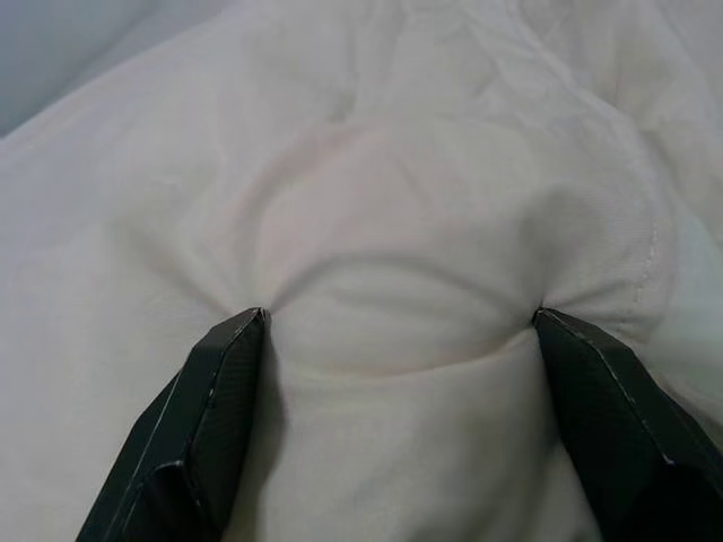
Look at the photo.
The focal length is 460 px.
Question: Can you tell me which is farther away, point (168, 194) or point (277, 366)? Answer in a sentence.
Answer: Point (168, 194) sits farther back.

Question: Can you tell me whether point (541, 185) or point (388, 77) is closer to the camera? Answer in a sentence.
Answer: The nearer one is point (541, 185).

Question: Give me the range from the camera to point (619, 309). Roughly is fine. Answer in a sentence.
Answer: The camera is 10 centimetres from point (619, 309).

